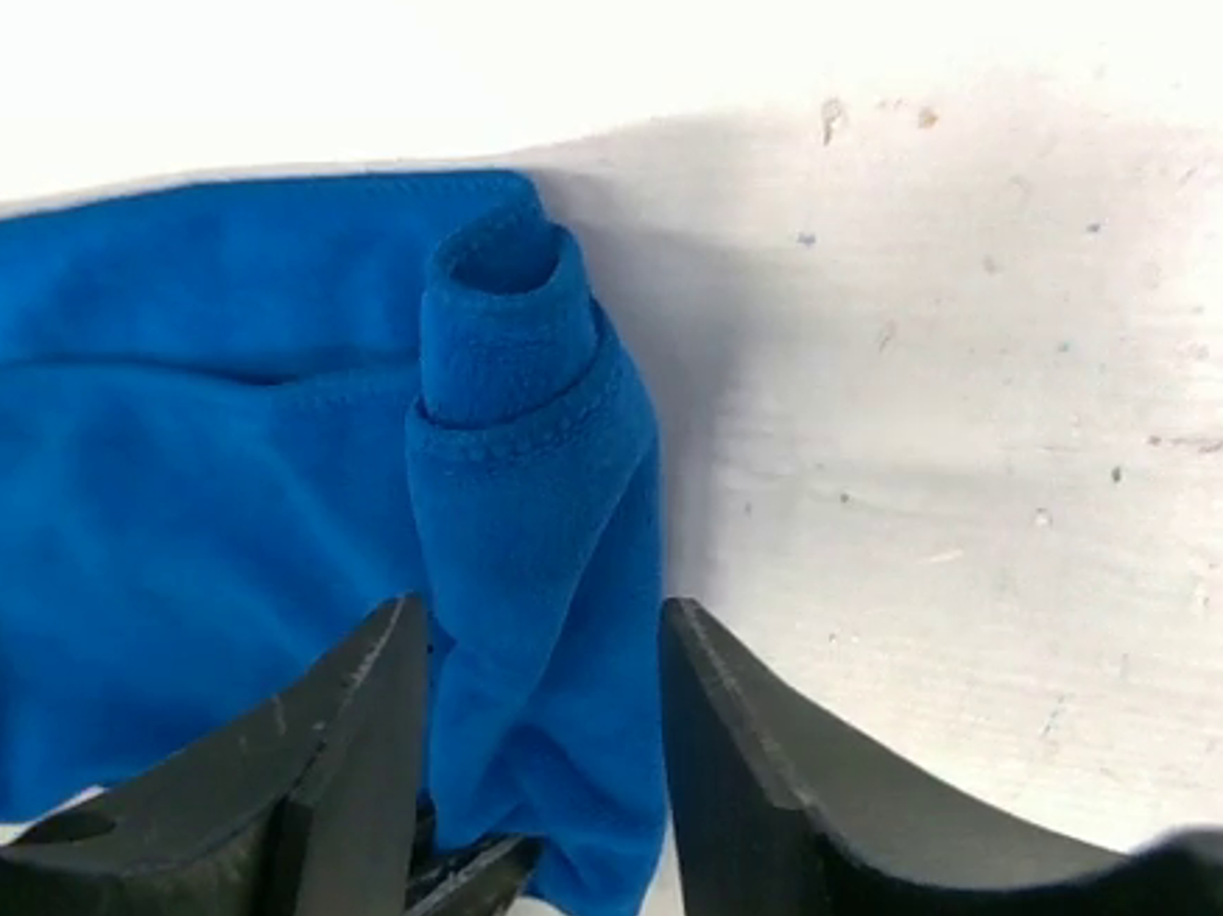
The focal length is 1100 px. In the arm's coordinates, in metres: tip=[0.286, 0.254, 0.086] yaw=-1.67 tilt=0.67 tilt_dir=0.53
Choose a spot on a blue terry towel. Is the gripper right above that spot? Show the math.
Blue terry towel: pixel (127, 448)
Going straight down, the gripper lands at: (706, 463)
Offset right in the picture: about -0.131 m
Offset up in the picture: about -0.008 m
Picture right, in the arm's axes = (cos(yaw), sin(yaw)) = (cos(-1.67), sin(-1.67)) = (-0.099, -0.995)
Picture up, in the arm's axes = (-sin(yaw), cos(yaw)) = (0.995, -0.099)
Move = offset right * picture right + offset up * picture up = -0.131 * (-0.099, -0.995) + (-0.008) * (0.995, -0.099) = (0.005, 0.131) m
New position = tip + move = (0.286, 0.254) + (0.005, 0.131) = (0.291, 0.385) m
Length of the move = sqrt(0.005^2 + 0.131^2) = 0.131 m
Lined up (within 0.02 m)? 0.131 >= 0.02, so no
